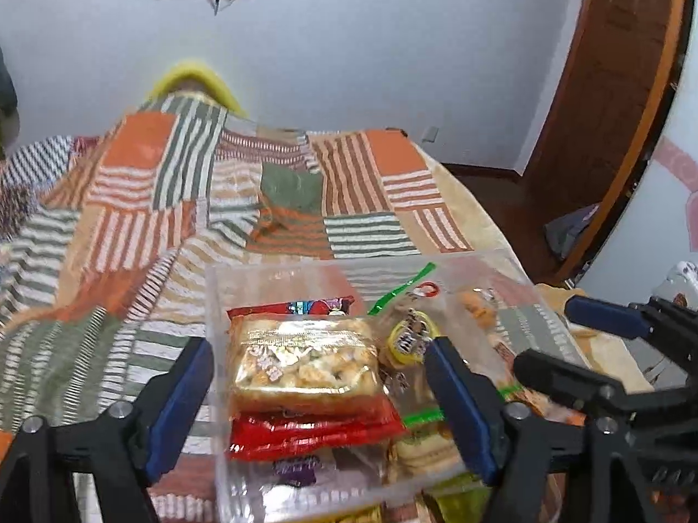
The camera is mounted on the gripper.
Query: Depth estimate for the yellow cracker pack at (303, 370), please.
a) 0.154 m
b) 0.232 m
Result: a
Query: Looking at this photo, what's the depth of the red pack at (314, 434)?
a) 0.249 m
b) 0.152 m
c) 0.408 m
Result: b
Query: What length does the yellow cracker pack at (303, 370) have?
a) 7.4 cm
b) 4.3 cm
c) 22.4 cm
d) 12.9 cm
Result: a
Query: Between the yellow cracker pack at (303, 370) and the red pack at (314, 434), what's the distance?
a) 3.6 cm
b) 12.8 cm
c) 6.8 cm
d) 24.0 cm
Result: a
